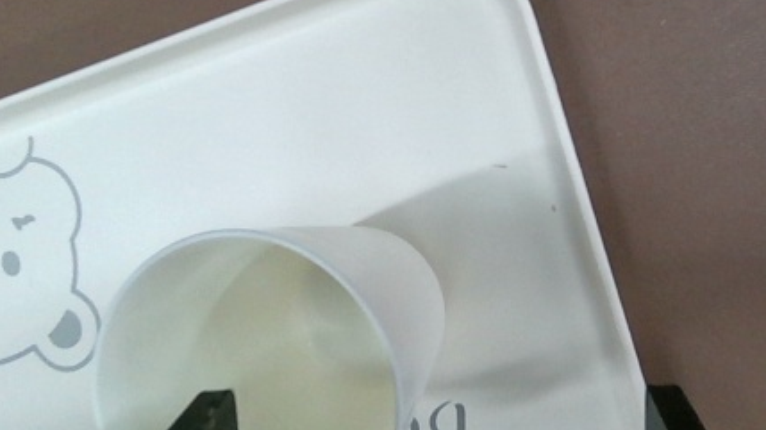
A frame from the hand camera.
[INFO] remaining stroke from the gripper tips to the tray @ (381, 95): 3.1 in
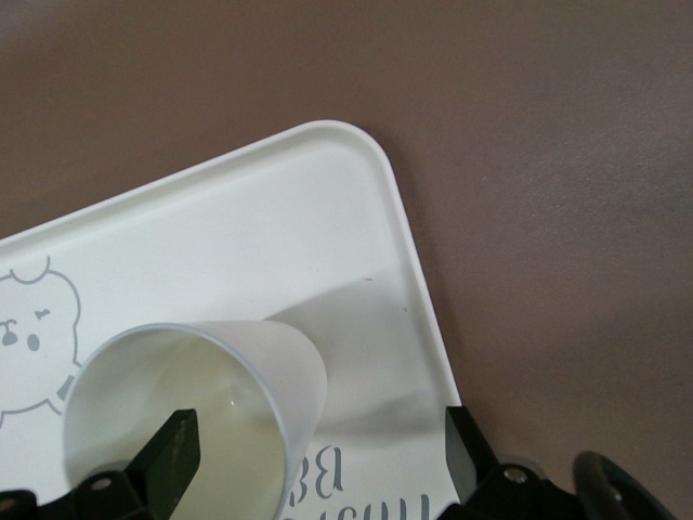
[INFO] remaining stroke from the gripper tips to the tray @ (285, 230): 1.9 in
